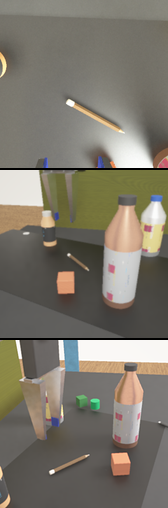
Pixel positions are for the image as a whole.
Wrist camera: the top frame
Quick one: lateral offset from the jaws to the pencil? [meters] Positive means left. -0.04
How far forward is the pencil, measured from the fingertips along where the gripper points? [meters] 0.11
